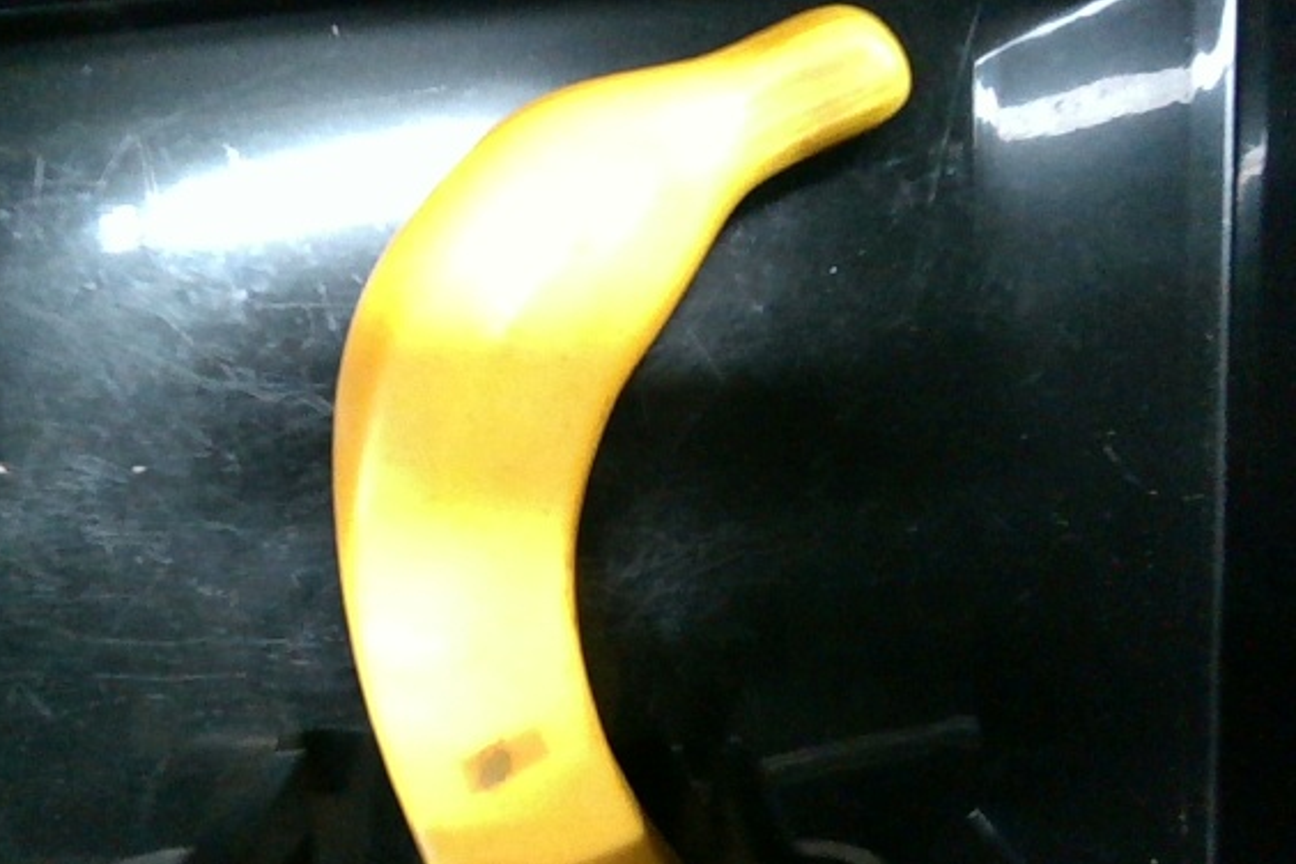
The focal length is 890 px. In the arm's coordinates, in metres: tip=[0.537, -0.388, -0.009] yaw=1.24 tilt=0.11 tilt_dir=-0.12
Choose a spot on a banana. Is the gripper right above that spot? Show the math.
Banana: at (511, 311)
Spot straight below the gripper: (512, 785)
Offset right in the picture ~ 0.004 m
Offset up in the picture ~ 0.088 m
Picture right, in the arm's axes = (cos(yaw), sin(yaw)) = (cos(1.24), sin(1.24)) = (0.325, 0.946)
Picture up, in the arm's axes = (-sin(yaw), cos(yaw)) = (-0.946, 0.325)
Move = offset right * picture right + offset up * picture up = 0.004 * (0.325, 0.946) + 0.088 * (-0.946, 0.325) = (-0.082, 0.032) m
Goal = tip + move = (0.537, -0.388) + (-0.082, 0.032) = (0.455, -0.356) m
Distance to move = sqrt((-0.082)**2 + 0.032**2) = 0.088 m
Lined up (within 0.02 m)? 0.088 >= 0.02, so no
